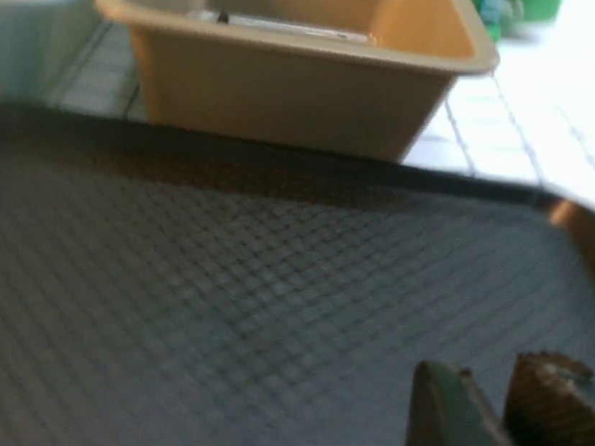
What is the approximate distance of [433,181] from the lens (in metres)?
0.427

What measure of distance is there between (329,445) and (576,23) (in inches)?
26.22

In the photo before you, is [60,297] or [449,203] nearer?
[60,297]

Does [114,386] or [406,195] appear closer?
[114,386]

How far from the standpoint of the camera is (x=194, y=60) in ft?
1.231

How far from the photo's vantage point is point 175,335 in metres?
0.298

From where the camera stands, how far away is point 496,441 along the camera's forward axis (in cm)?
8.9

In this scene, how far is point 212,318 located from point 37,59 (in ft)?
0.703

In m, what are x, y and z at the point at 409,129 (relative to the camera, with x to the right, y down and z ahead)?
(0.069, -0.058, 0.411)

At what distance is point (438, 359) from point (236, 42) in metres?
0.196

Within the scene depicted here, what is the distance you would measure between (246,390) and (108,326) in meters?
0.072

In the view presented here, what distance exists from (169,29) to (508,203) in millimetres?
236

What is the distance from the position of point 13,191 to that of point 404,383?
237 millimetres

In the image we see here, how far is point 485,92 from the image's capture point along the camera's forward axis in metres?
0.574

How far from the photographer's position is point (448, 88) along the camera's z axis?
0.385m

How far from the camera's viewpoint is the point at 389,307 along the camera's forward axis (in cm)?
33.4

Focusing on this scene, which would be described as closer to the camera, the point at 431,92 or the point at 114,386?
the point at 114,386

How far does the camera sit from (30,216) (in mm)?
347

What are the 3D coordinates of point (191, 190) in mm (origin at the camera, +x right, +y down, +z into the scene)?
(-64, -20, 391)

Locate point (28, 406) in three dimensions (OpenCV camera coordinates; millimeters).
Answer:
(-109, 74, 257)

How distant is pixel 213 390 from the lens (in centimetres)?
27.7
